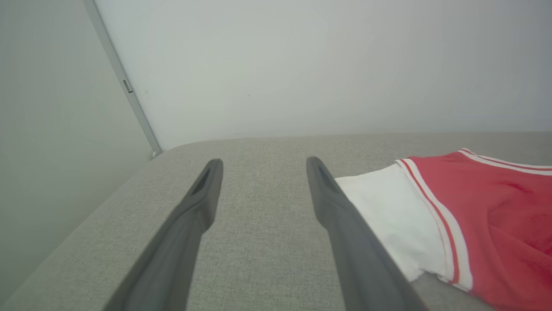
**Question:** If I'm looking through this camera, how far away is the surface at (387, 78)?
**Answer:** approximately 19.1 inches

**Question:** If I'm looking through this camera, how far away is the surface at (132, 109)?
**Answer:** approximately 24.1 inches

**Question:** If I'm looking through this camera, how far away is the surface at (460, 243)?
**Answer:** approximately 6.4 inches

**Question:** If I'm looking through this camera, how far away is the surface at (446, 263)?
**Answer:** approximately 6.3 inches

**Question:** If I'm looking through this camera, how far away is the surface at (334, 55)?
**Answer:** approximately 19.0 inches

